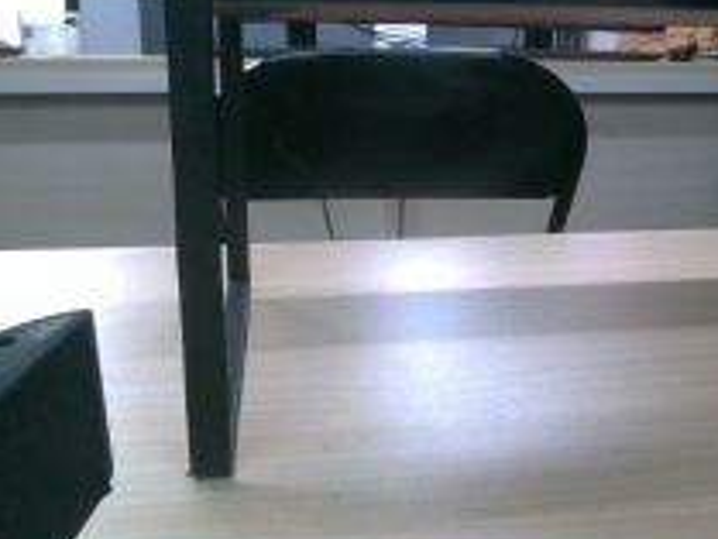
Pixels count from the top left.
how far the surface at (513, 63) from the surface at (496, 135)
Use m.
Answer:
0.076 m
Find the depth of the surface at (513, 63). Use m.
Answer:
0.769 m
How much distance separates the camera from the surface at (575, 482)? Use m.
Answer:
0.270 m
